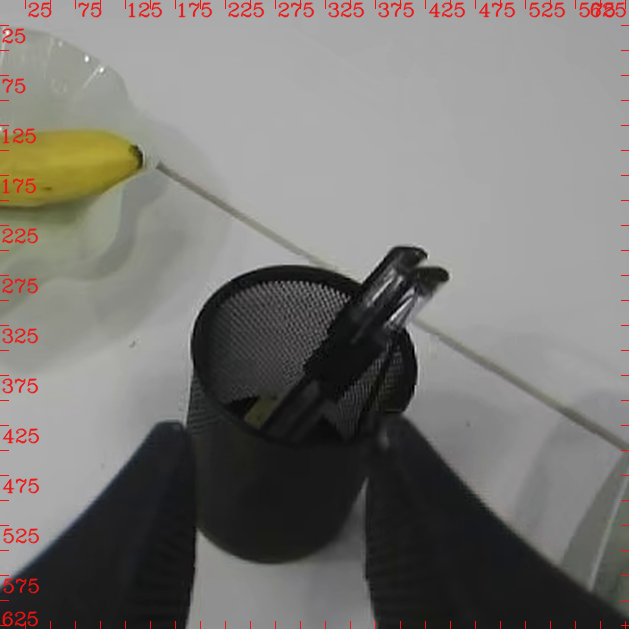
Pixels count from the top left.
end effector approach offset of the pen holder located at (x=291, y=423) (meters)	0.168
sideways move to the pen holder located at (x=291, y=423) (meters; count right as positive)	0.009
